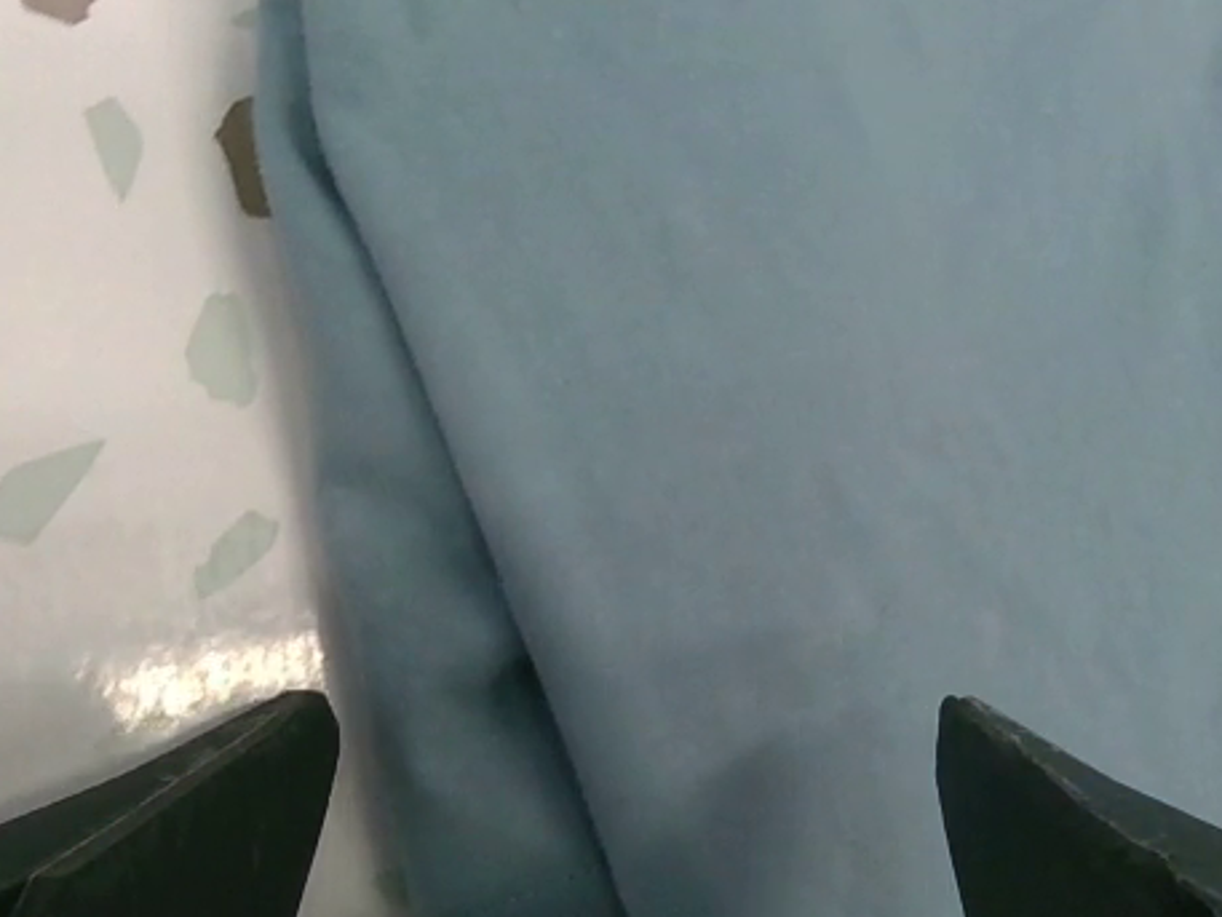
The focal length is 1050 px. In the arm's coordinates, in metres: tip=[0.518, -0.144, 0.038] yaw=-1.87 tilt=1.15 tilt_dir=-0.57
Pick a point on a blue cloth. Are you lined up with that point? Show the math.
Blue cloth: pixel (859, 346)
Going straight down, the gripper lands at: (581, 727)
Error right in the image ≈ 0.062 m
Error up in the image ≈ 0.079 m
Image right, in the arm's axes = (cos(yaw), sin(yaw)) = (cos(-1.87), sin(-1.87)) = (-0.295, -0.956)
Image up, in the arm's axes = (-sin(yaw), cos(yaw)) = (0.956, -0.295)
Move = error right × image right + error up × image up = 0.062 × (-0.295, -0.956) + 0.079 × (0.956, -0.295) = (0.057, -0.083) m
Goal = tip + move = (0.518, -0.144) + (0.057, -0.083) = (0.575, -0.227) m
Length of the move = √(0.057² + (-0.083)²) = 0.101 m
Lined up (within 0.02 m)? 0.101 ≥ 0.02, so no
